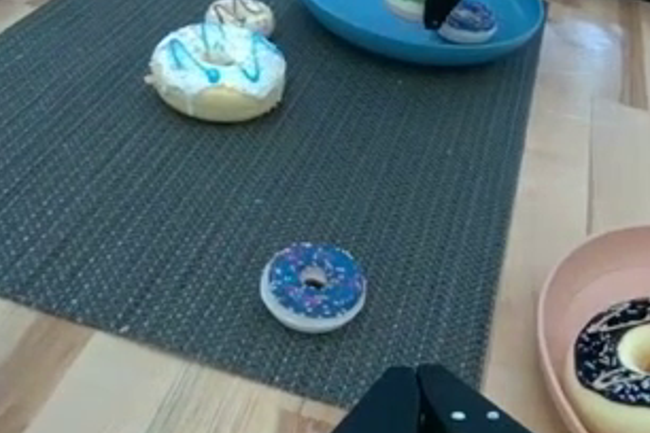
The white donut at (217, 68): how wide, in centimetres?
8.1cm
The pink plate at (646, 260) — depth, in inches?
14.7in
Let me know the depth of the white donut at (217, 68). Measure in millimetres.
413mm
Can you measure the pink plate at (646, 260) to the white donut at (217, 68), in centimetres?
27.1cm
